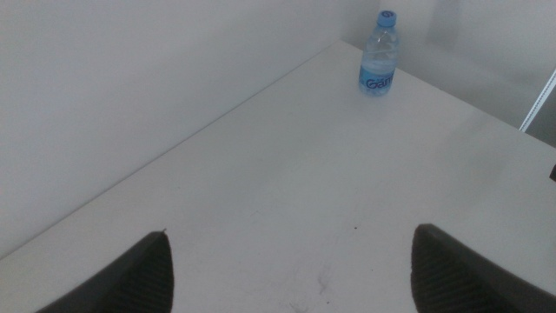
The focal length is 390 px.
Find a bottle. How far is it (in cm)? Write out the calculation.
Position in the image: (379, 60)
Endpoints: (364, 49), (396, 57)
Apparent span = sqrt((396 - 364)^2 + (57 - 49)^2) = 33 px
Actual span ≈ 5.9 cm
Distance from the camera = focal length * actual span / apparent span = 390 * 5.9 / 33 = 69.7 cm
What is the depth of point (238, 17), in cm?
65.9
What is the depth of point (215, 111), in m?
0.74
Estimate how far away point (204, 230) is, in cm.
61.6
